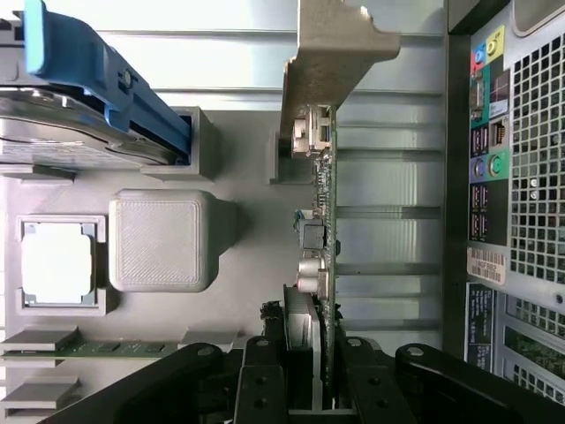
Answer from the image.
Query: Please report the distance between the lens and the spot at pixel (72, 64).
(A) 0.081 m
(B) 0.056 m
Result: A
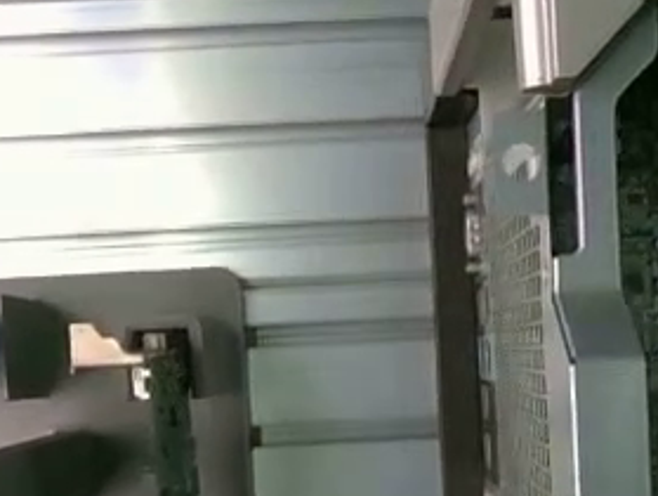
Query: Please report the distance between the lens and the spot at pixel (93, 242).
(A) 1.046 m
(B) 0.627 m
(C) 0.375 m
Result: C
